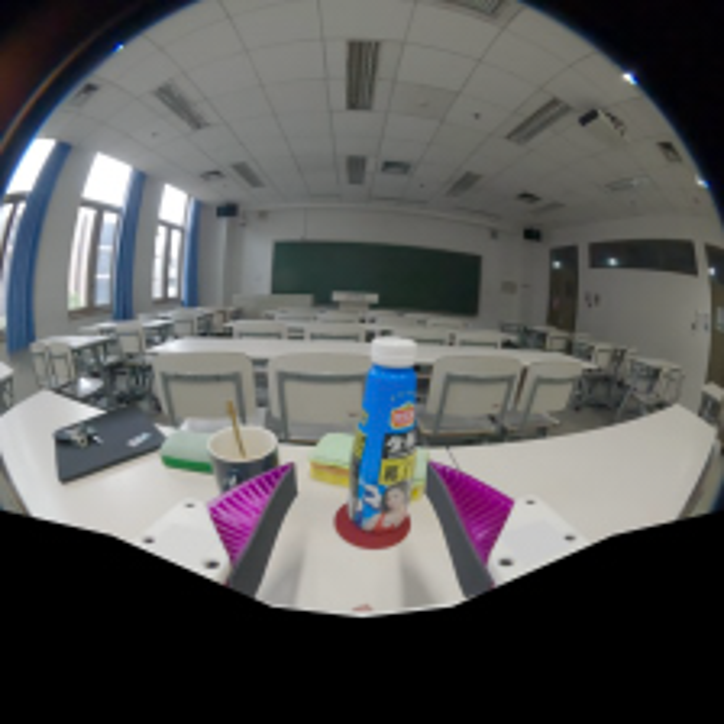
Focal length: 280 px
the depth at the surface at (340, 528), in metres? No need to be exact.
approximately 0.28 metres
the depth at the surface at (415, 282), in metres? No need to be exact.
approximately 5.98 metres
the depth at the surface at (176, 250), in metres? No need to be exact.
approximately 4.45 metres
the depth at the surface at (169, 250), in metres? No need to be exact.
approximately 4.21 metres
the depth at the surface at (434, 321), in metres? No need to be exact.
approximately 3.10 metres
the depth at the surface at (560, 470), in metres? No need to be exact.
approximately 0.36 metres
